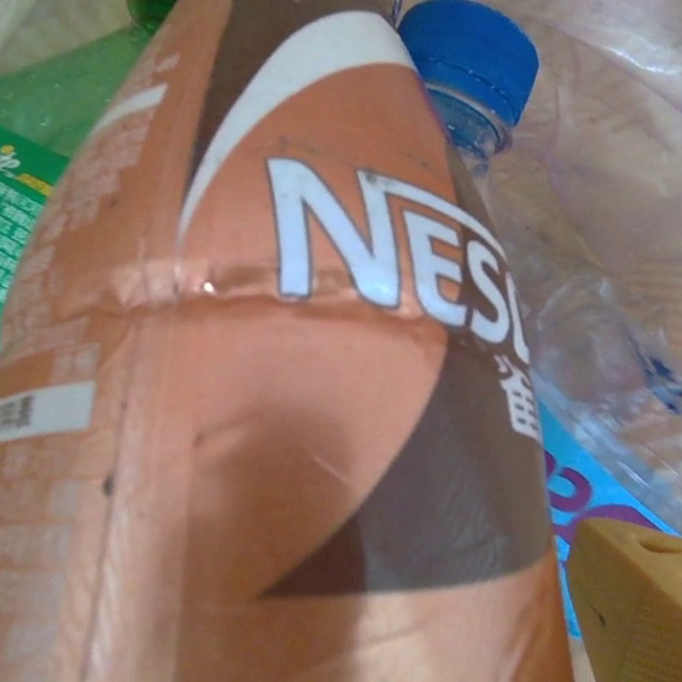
Input: What lateral offset do the fingertips have to make up to be aligned with the blue label at (584, 490)?
Output: Right: 5.2 centimeters
Input: Depth reading at the blue label at (584, 490)?
Output: Roughly 12.1 centimeters
